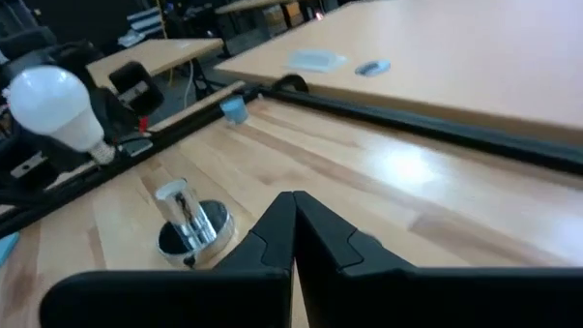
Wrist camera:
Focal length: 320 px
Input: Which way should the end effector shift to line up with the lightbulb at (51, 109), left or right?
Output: Hmm, left.
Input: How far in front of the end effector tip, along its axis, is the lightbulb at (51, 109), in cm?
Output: Roughly 16.1 cm ahead of the tips.
